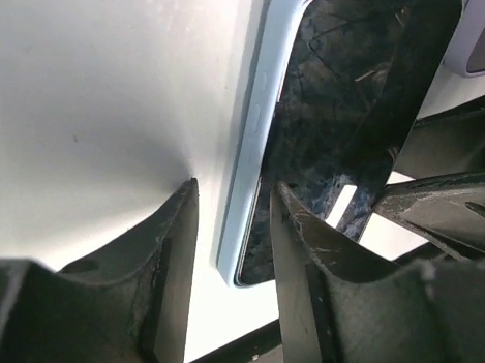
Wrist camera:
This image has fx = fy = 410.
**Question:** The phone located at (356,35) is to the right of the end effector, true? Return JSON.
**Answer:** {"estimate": true}

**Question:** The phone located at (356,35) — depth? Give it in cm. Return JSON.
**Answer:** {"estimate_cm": 13.2}

